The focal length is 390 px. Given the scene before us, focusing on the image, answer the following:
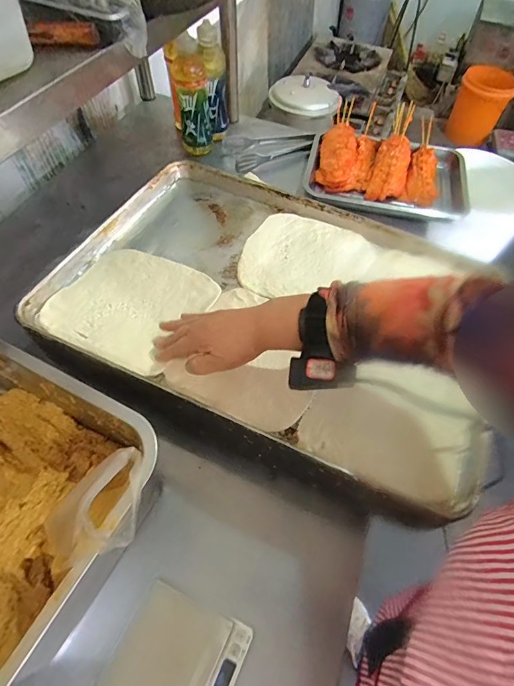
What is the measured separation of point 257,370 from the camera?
503mm

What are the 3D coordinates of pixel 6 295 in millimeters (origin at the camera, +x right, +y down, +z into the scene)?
(-412, -80, 685)

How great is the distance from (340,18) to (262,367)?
8.704 ft

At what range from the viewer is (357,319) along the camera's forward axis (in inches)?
14.68

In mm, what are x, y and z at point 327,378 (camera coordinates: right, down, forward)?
(74, 36, 397)

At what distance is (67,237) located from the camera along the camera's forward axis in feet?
2.50

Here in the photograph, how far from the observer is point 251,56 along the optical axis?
62.79 inches

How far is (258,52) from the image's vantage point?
63.74 inches

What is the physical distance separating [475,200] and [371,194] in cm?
69.1

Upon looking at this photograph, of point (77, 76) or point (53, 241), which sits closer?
point (53, 241)

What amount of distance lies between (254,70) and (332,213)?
1375 millimetres

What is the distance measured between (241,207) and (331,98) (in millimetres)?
1084

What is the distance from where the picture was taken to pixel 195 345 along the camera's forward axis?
0.44 meters

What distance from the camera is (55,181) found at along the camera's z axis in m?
0.85

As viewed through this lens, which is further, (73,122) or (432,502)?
(73,122)

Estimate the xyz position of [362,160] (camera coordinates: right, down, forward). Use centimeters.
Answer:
(24.6, -42.1, 87.3)

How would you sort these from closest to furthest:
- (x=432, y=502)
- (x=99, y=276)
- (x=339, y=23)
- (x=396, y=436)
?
1. (x=432, y=502)
2. (x=396, y=436)
3. (x=99, y=276)
4. (x=339, y=23)

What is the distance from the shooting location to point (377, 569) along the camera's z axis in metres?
1.14

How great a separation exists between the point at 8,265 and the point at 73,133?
379 millimetres

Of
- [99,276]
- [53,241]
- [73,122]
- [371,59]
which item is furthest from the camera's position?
[371,59]

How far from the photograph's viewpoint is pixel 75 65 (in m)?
0.52

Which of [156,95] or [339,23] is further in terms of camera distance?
[339,23]

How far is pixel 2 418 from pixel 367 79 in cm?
222.1
